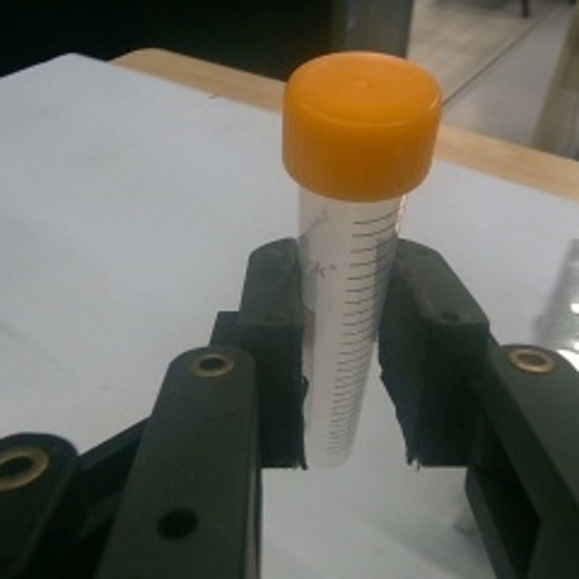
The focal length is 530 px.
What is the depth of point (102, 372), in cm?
25.0
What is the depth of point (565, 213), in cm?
34.9
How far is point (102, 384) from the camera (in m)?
0.245
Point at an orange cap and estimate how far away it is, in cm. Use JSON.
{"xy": [363, 102], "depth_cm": 6.0}
